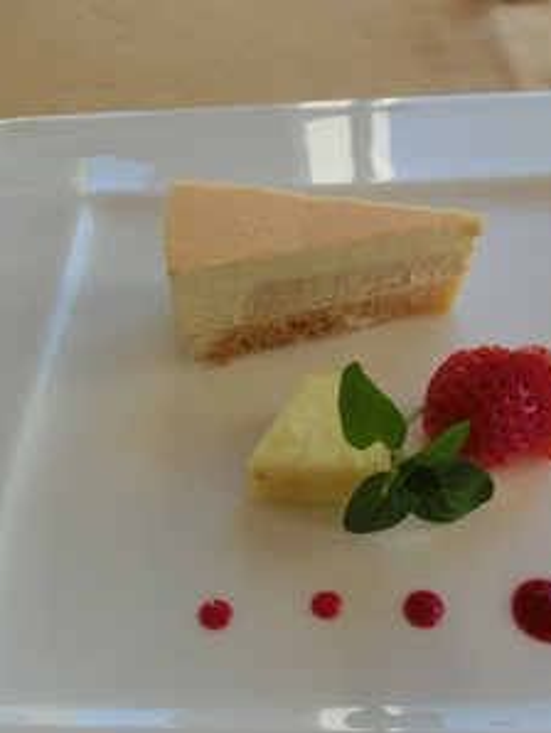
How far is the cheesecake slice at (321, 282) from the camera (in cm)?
23.2
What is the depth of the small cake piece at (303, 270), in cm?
23.2
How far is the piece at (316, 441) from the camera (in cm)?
20.9
